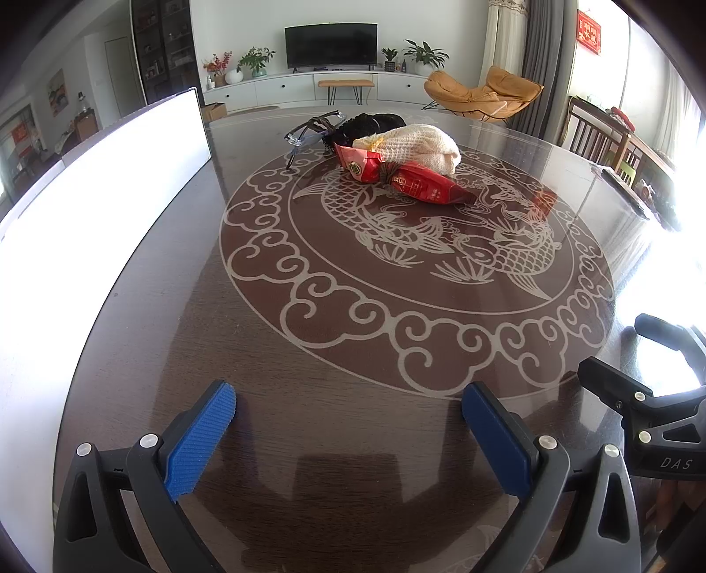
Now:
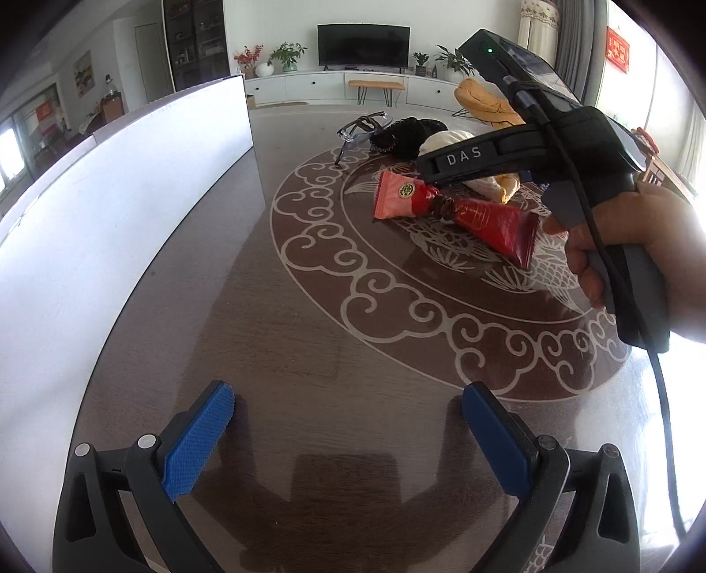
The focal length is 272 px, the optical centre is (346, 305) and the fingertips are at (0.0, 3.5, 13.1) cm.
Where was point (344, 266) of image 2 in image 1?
[286, 272]
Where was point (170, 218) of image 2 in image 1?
[130, 238]
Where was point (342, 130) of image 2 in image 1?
[289, 134]
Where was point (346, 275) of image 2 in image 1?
[286, 281]
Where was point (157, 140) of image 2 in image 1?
[112, 164]
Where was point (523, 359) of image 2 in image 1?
[478, 354]
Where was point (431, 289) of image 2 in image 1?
[374, 289]
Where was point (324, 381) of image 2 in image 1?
[263, 389]
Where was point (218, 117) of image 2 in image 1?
[172, 133]
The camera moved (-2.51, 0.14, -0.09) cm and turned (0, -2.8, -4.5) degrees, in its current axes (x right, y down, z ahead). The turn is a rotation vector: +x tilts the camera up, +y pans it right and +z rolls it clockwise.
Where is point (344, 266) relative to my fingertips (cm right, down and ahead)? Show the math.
Match in image 1: (286, 272)
Lens distortion: small
With the camera's turn undone = (286, 272) rotated by (0, 2.8, 4.5) degrees = (303, 268)
Parallax in x = 303 - 344 = -41 px
Pixels from centre = 303 - 346 = -43 px
Depth = (focal length × move right - pixels from centre × move ahead) / parallax = (272 × (-2.51) - (-43) × (-0.09)) / (-41) = (-682.72 - 3.87) / (-41) = -686.59 / (-41) = 16.7 cm
Right of the camera = (x - centre x) × depth / focal length = (344 - 346) × 16.7 / 272 = -0.1 cm
Down from the camera = (y - centre y) × depth / focal length = (266 - 305) × 16.7 / 272 = -2.4 cm
From the fingertips = (right, down, depth) - fingertips = (-0.1, -2.4, 16.7) - (0.0, 3.5, 13.1) = (-0.1, -5.9, 3.6) cm
Between the fingers? no
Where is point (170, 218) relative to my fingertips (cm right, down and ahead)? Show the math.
Match in image 1: (130, 238)
Lens distortion: too large to triangulate
Estimated depth ≈ 17.7 cm
Right of the camera ≈ -14.2 cm
Down from the camera ≈ -7.0 cm
From the fingertips = (right, down, depth) - fingertips = (-14.2, -7.0, 17.7) - (0.0, 3.5, 13.1) = (-14.2, -10.5, 4.6) cm
Between the fingers? no
